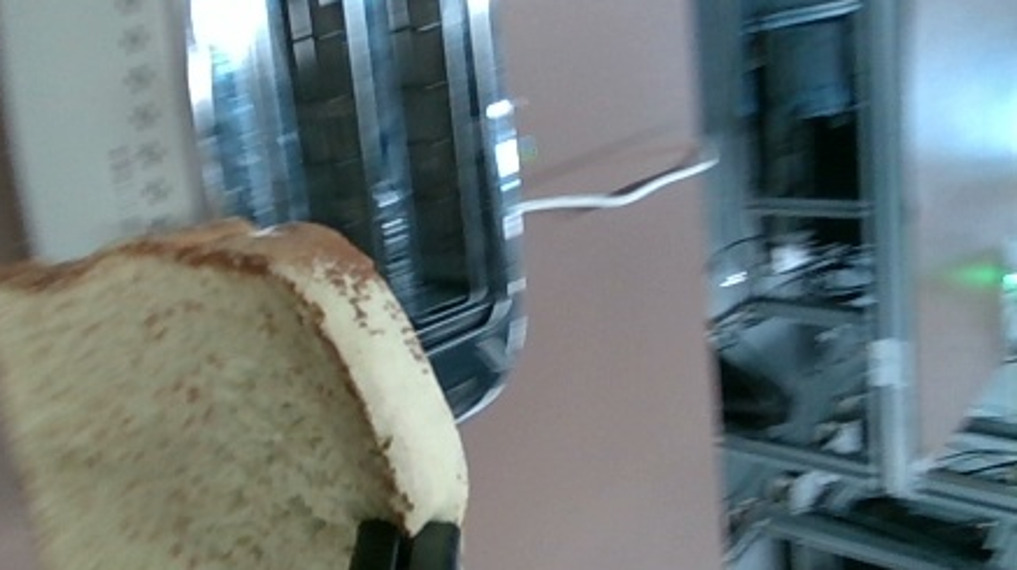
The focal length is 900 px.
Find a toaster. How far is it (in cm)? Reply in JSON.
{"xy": [240, 26], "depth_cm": 30.2}
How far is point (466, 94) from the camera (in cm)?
39.0
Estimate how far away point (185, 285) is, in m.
0.177
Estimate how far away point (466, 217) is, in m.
0.397
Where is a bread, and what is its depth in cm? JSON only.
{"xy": [219, 399], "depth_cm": 17.6}
